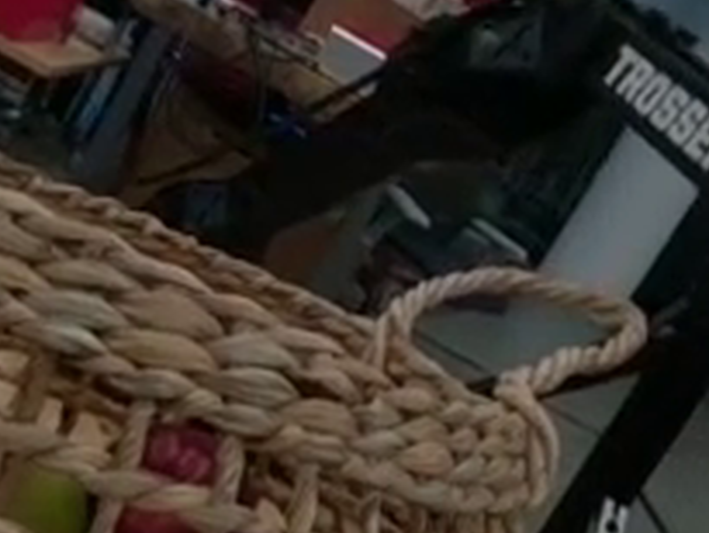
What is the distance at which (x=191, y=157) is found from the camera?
2.717 m

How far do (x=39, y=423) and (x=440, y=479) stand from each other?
0.377 ft

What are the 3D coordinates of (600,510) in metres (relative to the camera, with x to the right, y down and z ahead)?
(0.191, 0.191, 0.900)

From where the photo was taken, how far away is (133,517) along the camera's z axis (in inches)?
9.70

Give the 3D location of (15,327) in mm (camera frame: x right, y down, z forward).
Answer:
(-75, 13, 245)

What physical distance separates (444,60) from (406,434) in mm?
380

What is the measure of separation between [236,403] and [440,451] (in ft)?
0.248

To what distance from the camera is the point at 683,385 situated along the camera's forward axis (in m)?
0.868

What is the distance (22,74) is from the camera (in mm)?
2292

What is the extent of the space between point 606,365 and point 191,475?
0.872 feet

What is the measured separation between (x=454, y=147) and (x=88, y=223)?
410 millimetres

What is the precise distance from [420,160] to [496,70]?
8.1cm

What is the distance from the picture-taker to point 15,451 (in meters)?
0.237

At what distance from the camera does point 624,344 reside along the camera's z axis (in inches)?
19.31

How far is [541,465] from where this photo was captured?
366mm

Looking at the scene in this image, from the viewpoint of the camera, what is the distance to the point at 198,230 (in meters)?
0.766

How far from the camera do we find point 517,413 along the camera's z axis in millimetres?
369

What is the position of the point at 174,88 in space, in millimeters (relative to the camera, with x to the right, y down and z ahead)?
(-450, -443, 2752)
